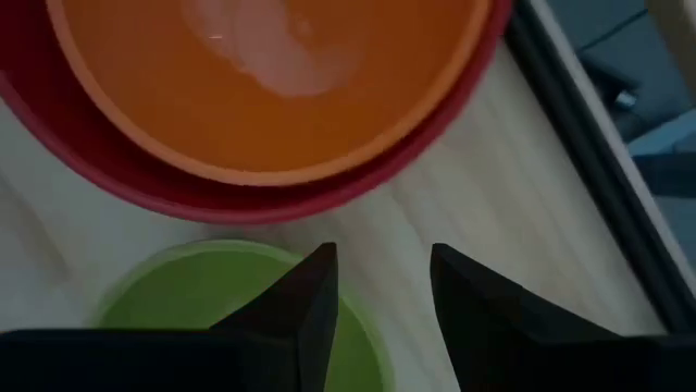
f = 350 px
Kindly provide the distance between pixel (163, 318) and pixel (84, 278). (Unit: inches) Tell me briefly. Going straight from pixel (163, 318) to pixel (84, 278) covers 3.6 in.
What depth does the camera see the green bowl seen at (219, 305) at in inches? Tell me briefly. The estimated depth of the green bowl seen at (219, 305) from the camera is 10.8 in.
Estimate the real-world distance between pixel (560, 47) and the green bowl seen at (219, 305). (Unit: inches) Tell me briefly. The Euclidean distance from pixel (560, 47) to the green bowl seen at (219, 305) measures 12.4 in.
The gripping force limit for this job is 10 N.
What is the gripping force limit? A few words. 10 N
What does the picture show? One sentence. A gripper is above a pale surface with a green bowl and an orange bowl nested inside a red one.
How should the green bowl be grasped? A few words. Gently, by its rim.
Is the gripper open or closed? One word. Open
